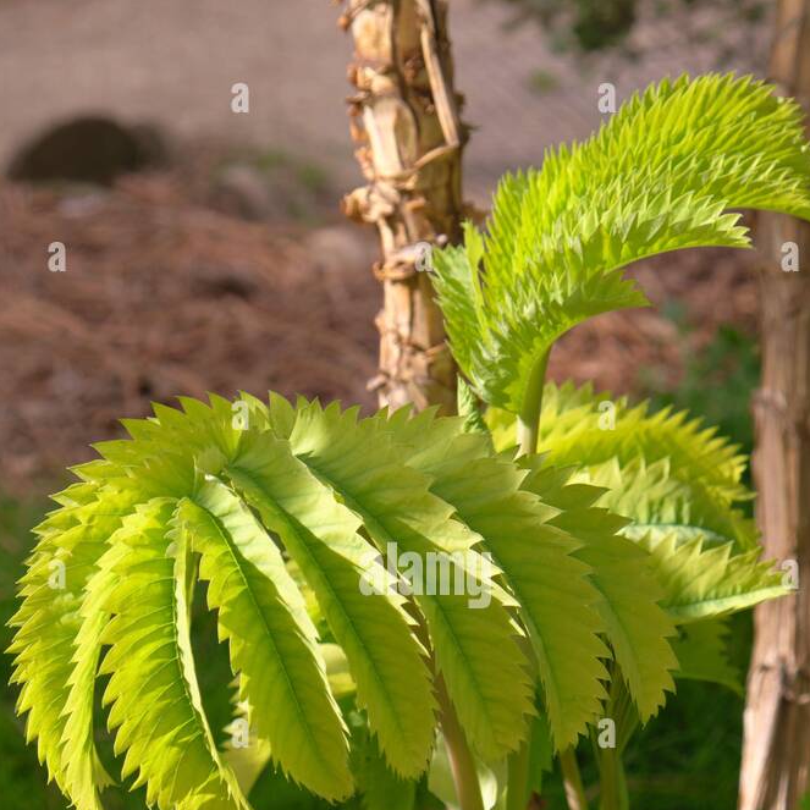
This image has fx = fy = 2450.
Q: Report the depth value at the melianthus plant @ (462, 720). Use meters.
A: The melianthus plant @ (462, 720) sits about 1.046 m away.
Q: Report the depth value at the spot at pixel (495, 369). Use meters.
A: The spot at pixel (495, 369) sits about 1.121 m away.
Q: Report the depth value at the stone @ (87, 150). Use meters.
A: The stone @ (87, 150) sits about 3.483 m away.
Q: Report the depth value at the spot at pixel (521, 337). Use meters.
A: The spot at pixel (521, 337) sits about 1.095 m away.
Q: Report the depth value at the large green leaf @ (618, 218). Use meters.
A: The large green leaf @ (618, 218) sits about 1.050 m away.
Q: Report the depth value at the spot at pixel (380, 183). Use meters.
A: The spot at pixel (380, 183) sits about 1.285 m away.
